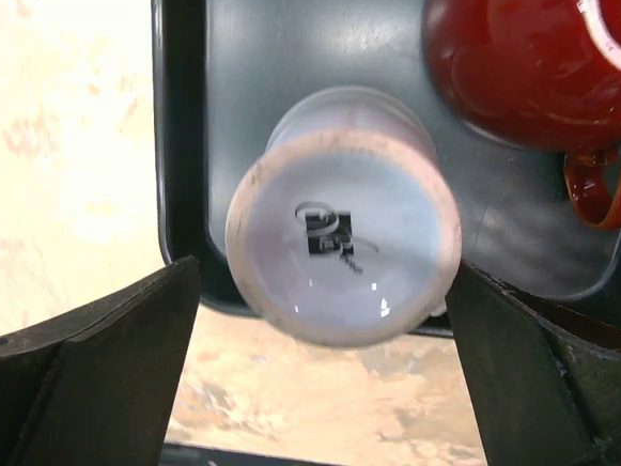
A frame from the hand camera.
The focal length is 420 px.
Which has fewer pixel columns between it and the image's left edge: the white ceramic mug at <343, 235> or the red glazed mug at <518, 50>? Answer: the white ceramic mug
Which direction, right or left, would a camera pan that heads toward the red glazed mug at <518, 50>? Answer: right
